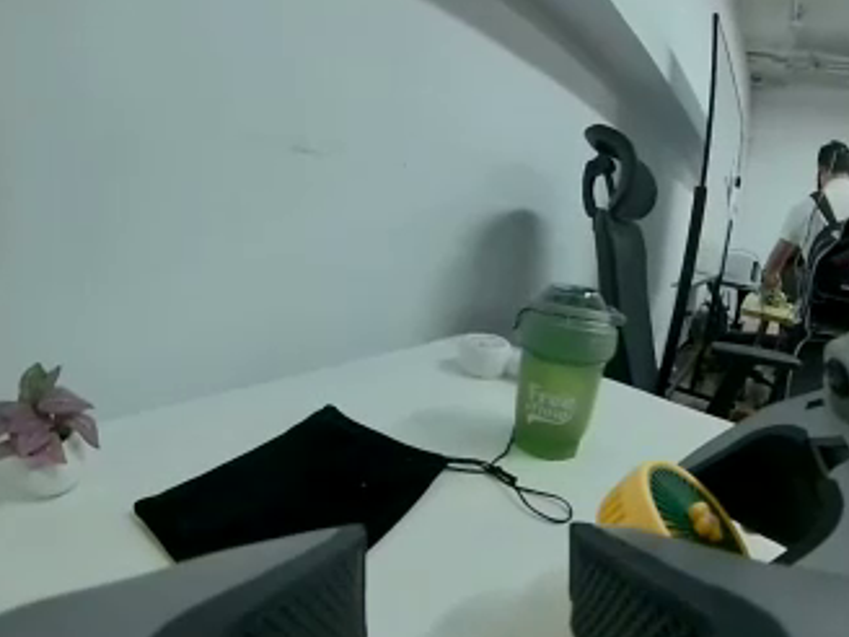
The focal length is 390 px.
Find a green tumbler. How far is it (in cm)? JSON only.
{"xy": [565, 330], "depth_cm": 30.6}
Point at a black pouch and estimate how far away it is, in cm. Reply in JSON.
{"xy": [330, 472], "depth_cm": 28.7}
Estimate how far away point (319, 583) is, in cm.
7.5
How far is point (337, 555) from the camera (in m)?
0.084
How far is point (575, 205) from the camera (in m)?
1.064
